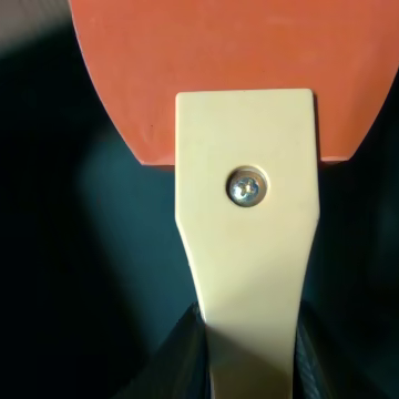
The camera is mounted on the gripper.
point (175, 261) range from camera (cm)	17.7
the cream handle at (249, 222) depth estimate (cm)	7.7
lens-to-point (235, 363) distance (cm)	7.9
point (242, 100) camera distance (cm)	8.0
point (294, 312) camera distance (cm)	7.8
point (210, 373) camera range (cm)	8.2
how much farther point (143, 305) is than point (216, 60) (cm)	9.3
